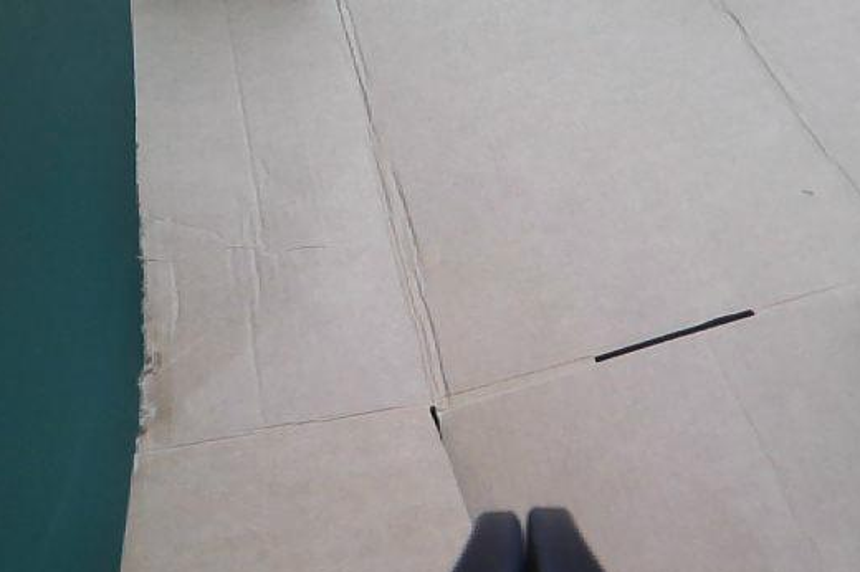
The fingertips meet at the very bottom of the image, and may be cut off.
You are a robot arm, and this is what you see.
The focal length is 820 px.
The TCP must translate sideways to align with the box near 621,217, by 4.3 centimetres right.
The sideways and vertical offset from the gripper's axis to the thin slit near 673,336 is 5.8 centimetres right and 2.7 centimetres down.
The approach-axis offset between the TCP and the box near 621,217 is 22.6 centimetres.
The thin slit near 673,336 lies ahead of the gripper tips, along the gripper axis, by 17.9 centimetres.
